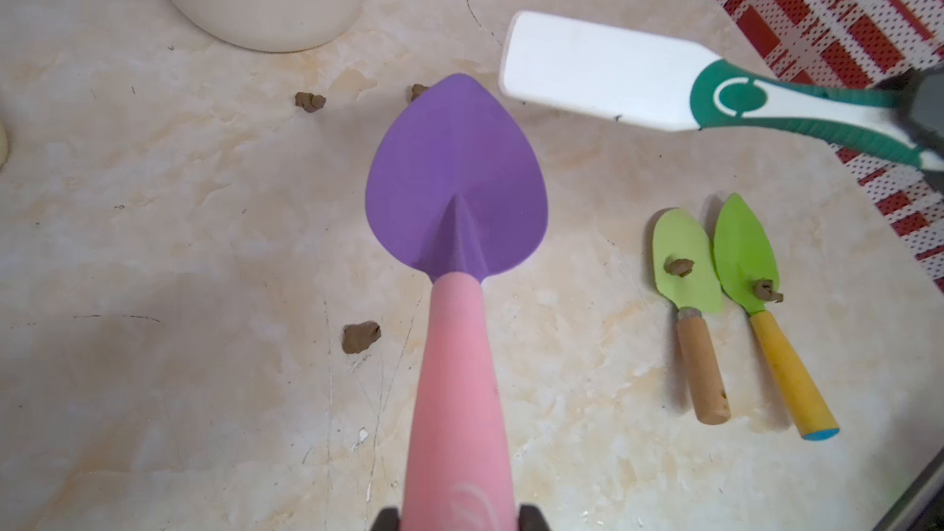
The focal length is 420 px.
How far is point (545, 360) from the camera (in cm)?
32.4
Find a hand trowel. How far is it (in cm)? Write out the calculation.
Location: (684, 273)
Opposite edges: (670, 209), (719, 424)
Size in pixels = √((719 - 670)² + (424 - 209)²) = 221 px
Real size ≈ 18.7 cm
Depth = focal length × real size / size in pixels = 420 × 18.7 / 221 = 35.5 cm
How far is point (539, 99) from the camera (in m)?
0.187
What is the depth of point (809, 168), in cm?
48.2
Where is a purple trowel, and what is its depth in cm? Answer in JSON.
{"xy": [455, 187], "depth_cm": 15.5}
